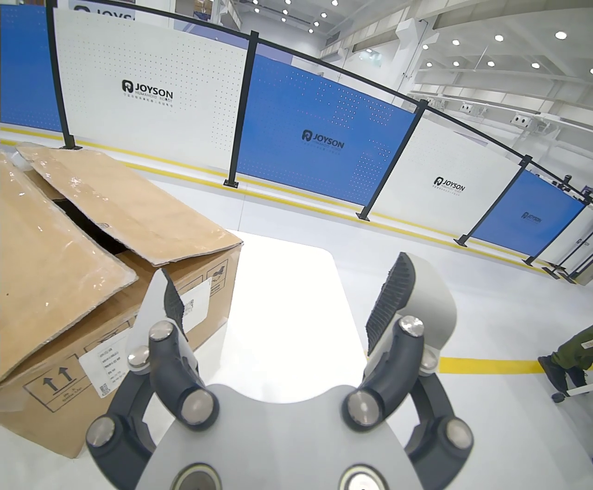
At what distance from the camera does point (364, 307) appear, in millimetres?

Roughly 1368 mm from the viewpoint.

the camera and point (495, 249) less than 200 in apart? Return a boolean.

true

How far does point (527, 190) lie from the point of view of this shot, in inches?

The depth is 90.1 in.

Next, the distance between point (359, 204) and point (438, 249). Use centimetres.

Best guess: 92.2 cm.

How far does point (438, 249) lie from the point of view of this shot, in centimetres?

That's 229.8 cm.

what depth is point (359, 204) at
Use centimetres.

It's roughly 237.7 cm from the lens.

